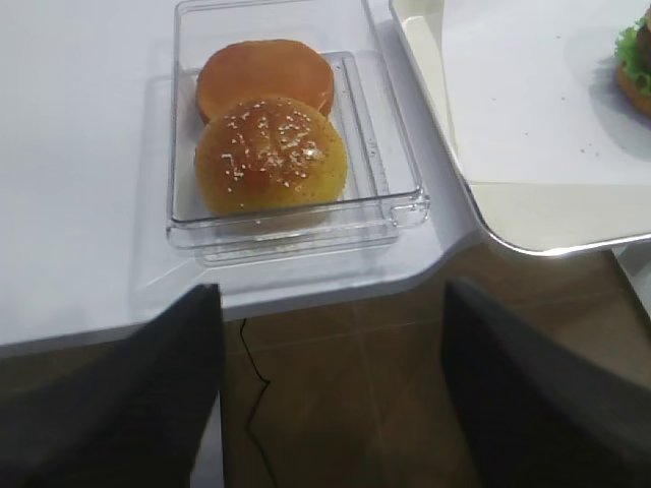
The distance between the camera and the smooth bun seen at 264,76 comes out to 13.6 inches.
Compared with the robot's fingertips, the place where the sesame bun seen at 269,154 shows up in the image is higher.
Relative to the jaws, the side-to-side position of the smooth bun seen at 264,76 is 1.6 inches to the left.
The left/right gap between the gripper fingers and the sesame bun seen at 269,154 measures 1.2 inches to the left.
